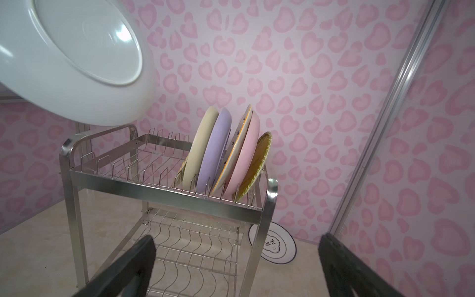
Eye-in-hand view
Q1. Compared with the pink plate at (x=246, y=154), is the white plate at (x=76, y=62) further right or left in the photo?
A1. left

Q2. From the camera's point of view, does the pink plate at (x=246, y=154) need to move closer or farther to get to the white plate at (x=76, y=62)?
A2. closer

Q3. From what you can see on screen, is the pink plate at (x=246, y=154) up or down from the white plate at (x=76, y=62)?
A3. down

